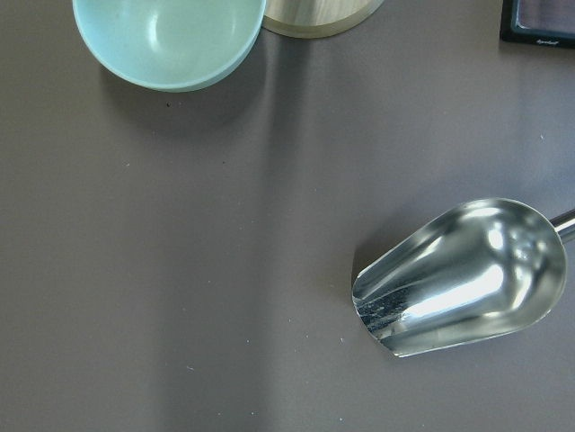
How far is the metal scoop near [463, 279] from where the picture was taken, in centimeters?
about 32.1 centimeters
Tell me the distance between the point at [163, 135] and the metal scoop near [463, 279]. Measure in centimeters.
about 28.0 centimeters
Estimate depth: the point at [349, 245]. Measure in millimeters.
about 362 millimeters
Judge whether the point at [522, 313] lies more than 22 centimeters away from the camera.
yes
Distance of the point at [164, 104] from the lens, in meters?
about 0.373 meters
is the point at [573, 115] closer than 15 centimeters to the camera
no
